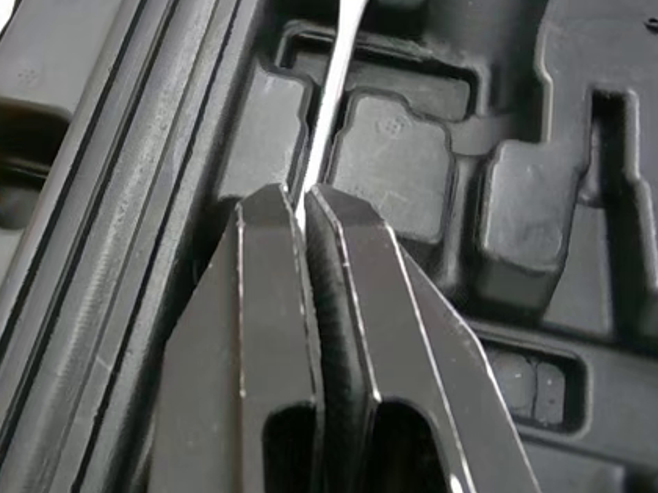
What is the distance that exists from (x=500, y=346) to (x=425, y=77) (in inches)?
2.24

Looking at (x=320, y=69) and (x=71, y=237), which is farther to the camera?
(x=320, y=69)

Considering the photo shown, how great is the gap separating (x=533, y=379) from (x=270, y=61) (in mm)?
74

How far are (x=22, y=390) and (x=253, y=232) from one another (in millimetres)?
39

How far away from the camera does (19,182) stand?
0.363 ft

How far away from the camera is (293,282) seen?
0.224 feet

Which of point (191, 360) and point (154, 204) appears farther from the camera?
point (154, 204)

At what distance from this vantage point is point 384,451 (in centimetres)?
6.2

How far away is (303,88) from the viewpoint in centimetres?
11.0

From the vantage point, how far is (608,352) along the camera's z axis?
11.0cm

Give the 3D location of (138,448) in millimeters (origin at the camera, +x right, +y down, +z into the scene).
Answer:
(-26, 28, 85)

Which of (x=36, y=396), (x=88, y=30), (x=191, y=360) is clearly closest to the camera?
(x=191, y=360)

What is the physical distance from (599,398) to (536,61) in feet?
0.197

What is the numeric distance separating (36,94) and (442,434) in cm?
8.7

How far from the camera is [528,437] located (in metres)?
0.105

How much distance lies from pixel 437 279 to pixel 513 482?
53mm

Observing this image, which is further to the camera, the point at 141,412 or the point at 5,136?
the point at 5,136

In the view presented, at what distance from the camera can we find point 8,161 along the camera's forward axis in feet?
0.364

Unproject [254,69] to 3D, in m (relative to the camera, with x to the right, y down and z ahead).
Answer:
(-0.014, -0.032, 0.110)

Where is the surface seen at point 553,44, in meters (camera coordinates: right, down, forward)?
(0.042, -0.038, 0.117)

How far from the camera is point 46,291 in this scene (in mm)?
86

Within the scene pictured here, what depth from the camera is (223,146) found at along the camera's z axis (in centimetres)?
10.3

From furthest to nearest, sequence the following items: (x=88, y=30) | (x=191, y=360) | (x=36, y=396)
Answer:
(x=88, y=30) → (x=36, y=396) → (x=191, y=360)
